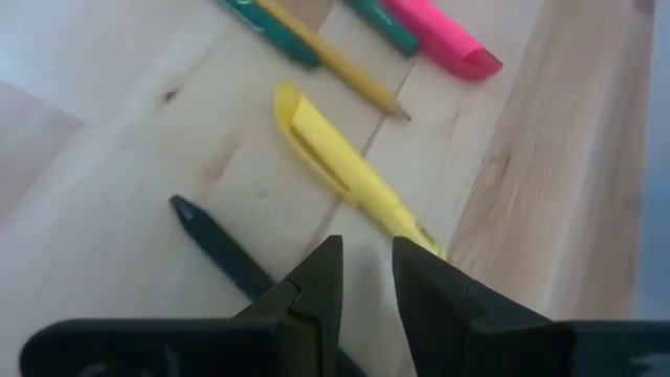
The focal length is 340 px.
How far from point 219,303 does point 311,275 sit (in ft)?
0.17

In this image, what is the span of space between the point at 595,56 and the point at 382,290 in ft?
0.51

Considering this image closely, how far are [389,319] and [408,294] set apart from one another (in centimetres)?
3.4

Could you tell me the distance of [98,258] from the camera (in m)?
0.11

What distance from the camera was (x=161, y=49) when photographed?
0.437 feet

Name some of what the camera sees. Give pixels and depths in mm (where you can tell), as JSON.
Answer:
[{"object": "yellow highlighter", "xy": [345, 172], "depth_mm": 123}, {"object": "black pen", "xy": [219, 246], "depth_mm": 114}, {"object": "barrel", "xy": [266, 285]}]

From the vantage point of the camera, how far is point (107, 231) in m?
0.11

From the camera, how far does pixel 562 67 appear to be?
160 mm

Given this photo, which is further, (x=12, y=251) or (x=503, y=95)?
(x=503, y=95)

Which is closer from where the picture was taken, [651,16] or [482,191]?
[482,191]

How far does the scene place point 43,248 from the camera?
4.26 inches

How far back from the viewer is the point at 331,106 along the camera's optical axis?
13.7 centimetres

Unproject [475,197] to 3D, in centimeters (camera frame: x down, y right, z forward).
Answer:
(0.3, 5.6, 13.4)

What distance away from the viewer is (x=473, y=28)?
15.9 cm

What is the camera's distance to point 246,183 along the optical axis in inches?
4.85

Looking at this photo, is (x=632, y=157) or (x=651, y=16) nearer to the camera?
(x=632, y=157)

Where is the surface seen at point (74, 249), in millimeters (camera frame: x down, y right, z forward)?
(19, -85, 109)

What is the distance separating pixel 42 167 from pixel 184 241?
5.5 centimetres
